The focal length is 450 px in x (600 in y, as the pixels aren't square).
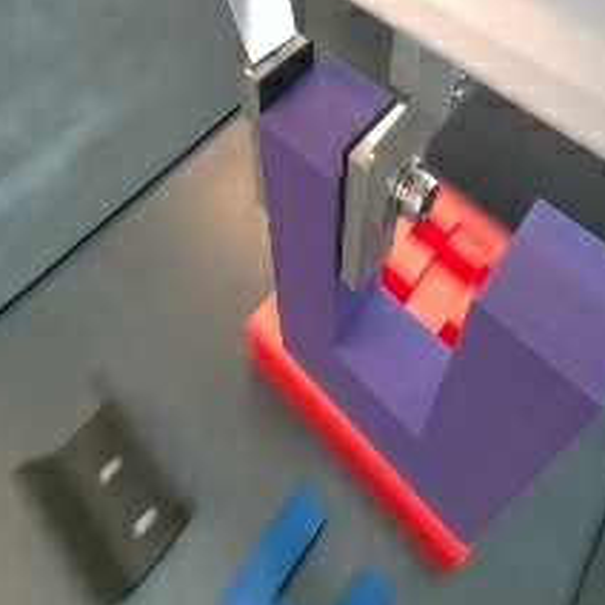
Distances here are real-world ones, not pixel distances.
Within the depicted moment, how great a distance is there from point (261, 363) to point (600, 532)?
328 mm

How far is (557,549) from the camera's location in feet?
1.262

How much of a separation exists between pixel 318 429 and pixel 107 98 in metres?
0.372

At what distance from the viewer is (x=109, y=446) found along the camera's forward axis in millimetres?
402

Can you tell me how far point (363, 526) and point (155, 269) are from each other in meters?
0.298

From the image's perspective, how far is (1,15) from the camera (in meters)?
0.457

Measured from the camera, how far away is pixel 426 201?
0.365 ft

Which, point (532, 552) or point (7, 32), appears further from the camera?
point (7, 32)

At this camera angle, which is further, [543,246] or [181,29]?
[181,29]

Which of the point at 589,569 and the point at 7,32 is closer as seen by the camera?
the point at 589,569

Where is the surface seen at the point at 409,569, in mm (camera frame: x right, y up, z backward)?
(91, -170, -375)

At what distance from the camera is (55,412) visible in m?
0.421

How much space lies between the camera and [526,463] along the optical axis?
118 mm

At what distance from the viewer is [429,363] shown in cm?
16.5

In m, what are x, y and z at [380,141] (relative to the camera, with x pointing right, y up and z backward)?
(0.020, 0.030, -0.111)

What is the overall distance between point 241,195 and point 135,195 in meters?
0.127

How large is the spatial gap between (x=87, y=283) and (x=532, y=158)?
0.491 metres

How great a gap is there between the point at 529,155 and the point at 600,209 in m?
0.080

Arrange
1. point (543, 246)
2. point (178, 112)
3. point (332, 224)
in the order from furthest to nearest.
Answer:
point (178, 112)
point (332, 224)
point (543, 246)

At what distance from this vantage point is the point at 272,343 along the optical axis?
39.7 cm

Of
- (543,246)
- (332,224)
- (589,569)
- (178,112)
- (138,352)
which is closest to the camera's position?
(543,246)

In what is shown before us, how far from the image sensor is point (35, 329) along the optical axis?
456mm

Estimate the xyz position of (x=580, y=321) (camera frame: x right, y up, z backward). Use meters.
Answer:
(0.059, -0.003, -0.095)
